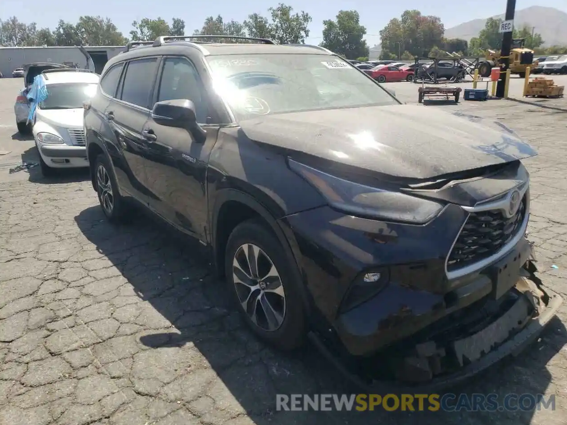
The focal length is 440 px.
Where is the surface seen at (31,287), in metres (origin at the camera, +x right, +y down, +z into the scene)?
(-2.18, 0.65, 3.84)

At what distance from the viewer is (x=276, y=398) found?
249 centimetres

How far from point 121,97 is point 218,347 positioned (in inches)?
115

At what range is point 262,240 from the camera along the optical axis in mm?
2537

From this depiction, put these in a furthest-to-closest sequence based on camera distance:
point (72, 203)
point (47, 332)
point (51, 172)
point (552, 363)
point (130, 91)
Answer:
point (51, 172) → point (72, 203) → point (130, 91) → point (47, 332) → point (552, 363)

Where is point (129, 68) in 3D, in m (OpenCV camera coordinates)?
(-1.59, -1.48, 4.57)

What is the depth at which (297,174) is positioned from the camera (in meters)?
2.37

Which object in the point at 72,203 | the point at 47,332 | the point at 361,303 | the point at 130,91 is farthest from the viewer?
the point at 72,203

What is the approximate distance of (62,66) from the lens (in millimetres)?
11852

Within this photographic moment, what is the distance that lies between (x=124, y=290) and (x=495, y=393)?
9.37 feet

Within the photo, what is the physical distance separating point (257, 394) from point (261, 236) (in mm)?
894

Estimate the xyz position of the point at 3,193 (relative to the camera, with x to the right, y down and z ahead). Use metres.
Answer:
(-4.37, -0.30, 6.93)

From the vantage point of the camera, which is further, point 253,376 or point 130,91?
point 130,91

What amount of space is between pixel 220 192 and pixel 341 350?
125 cm

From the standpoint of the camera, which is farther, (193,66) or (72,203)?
(72,203)

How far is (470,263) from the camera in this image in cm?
218

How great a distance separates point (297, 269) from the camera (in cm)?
232

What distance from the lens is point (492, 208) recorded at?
7.16 feet

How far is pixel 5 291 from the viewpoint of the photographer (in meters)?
3.80

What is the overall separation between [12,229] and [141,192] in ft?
7.45

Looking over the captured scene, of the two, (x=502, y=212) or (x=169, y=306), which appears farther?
(x=169, y=306)

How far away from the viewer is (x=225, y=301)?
3524 mm

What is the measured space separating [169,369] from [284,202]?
1.31 metres
